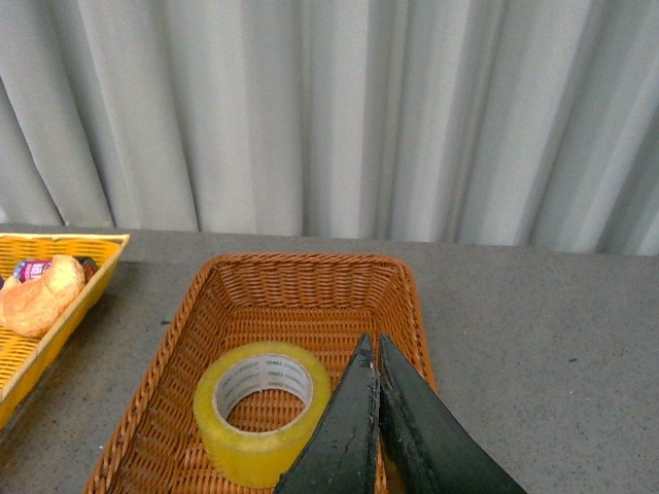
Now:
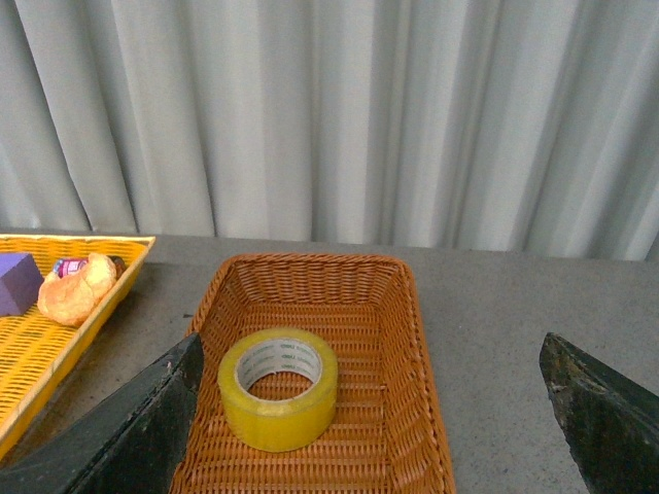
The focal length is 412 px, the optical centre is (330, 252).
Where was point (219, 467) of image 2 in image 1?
out of view
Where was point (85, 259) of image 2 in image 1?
[50, 262]
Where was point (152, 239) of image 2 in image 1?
[126, 237]
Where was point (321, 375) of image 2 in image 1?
[312, 399]
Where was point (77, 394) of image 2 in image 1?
[38, 418]
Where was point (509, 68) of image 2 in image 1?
[519, 46]
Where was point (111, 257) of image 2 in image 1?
[80, 259]
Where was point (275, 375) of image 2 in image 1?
[261, 393]
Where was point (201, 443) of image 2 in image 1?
[175, 477]
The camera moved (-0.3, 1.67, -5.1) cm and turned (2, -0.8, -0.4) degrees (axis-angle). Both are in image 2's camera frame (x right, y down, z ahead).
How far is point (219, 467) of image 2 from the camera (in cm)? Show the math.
Match in image 1: out of view, so can't triangulate
Estimated depth ~ 35.3 cm
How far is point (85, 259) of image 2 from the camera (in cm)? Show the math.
Match in image 1: (50, 262)
Lens distortion: small
Without the rotation = (50, 262) rotated by (-2, 0.8, 0.4) degrees = (58, 274)
Shift in x = 58 - 85 = -27 px
Pixels from centre = 58 - 330 = -272 px
Depth = (focal length * move right - pixels from centre * move ahead) / shift = (412 * (-0.3) - (-272) * (-5.1)) / (-27) = (-123.6 - 1387.2) / (-27) = -1510.8 / (-27) = 56.0 cm
